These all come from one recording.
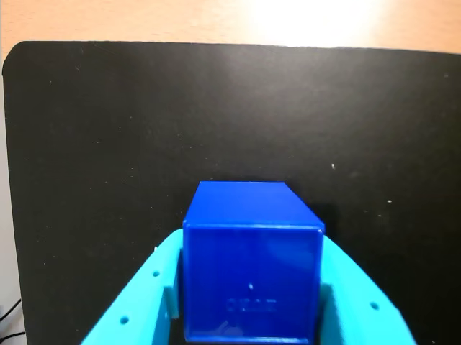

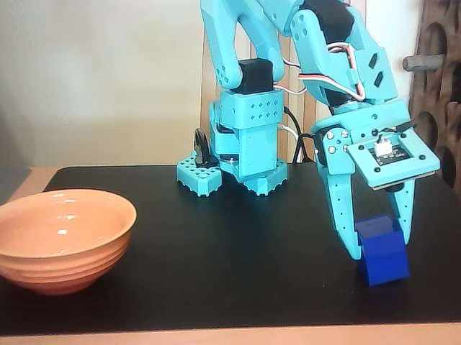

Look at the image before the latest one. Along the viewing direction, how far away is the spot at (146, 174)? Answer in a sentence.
I'd estimate 15.4 cm.
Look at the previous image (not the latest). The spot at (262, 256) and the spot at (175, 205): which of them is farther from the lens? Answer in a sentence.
That would be the spot at (175, 205).
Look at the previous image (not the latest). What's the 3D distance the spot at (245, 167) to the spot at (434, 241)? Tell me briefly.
Close to 12.2 cm.
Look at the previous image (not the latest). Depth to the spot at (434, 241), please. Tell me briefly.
About 14.9 cm from the camera.
